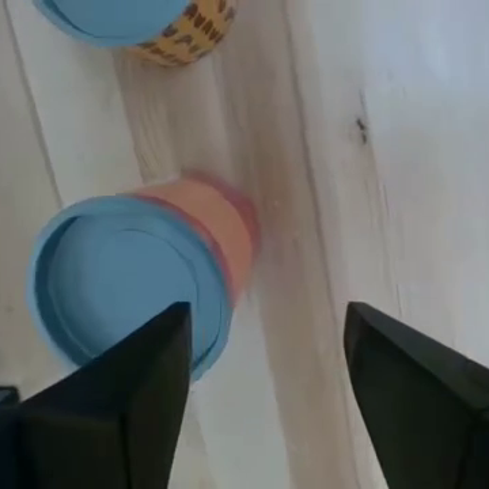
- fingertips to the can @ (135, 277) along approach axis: 2.5 centimeters
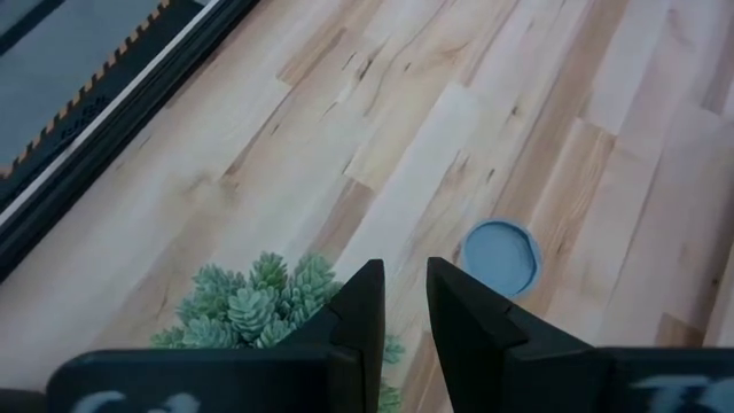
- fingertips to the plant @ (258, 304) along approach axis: 5.4 centimeters
